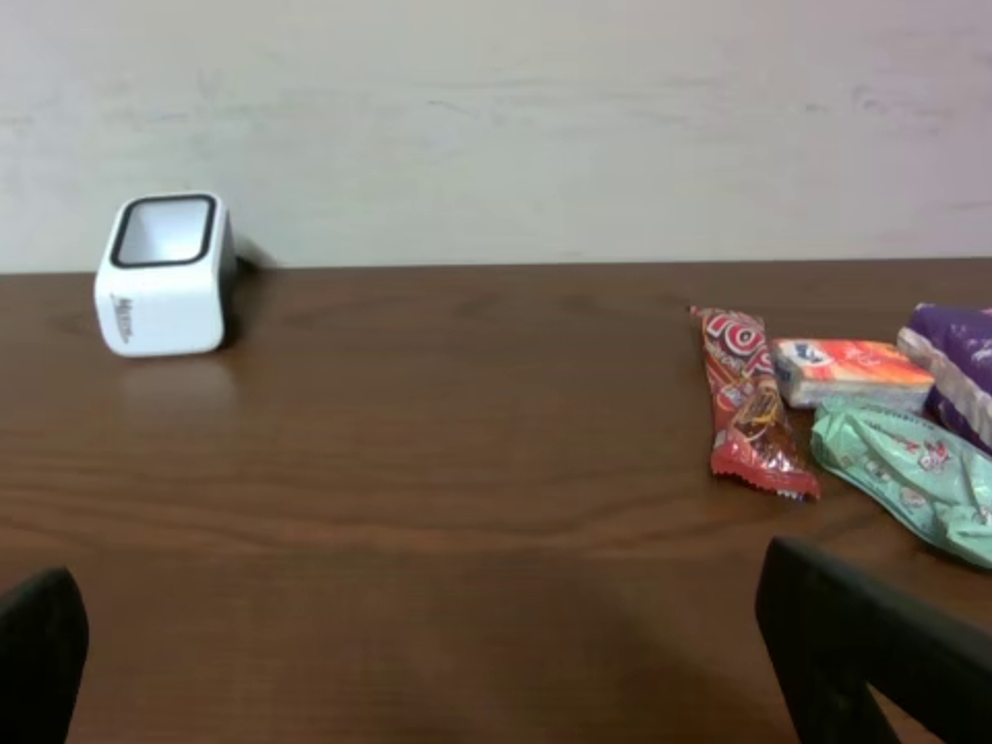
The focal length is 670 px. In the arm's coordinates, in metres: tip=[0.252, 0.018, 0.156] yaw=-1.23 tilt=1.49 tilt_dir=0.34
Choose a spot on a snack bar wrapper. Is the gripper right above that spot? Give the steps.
Snack bar wrapper: pixel (968, 505)
Going straight down, the gripper lands: below the image
Gap right in the image ~ 0.241 m
Gap up in the image ~ 0.160 m
Image right, in the arm's axes = (cos(yaw), sin(yaw)) = (cos(-1.23), sin(-1.23)) = (0.334, -0.942)
Image up, in the arm's axes = (-sin(yaw), cos(yaw)) = (0.942, 0.334)
Move = gap right * image right + gap up * image up = 0.241 * (0.334, -0.942) + 0.160 * (0.942, 0.334) = (0.231, -0.174) m
Goal = tip + move = (0.252, 0.018) + (0.231, -0.174) = (0.483, -0.156) m
Length of the move = sqrt(0.231**2 + (-0.174)**2) = 0.289 m
Lined up (within 0.02 m)? 0.289 >= 0.02, so no
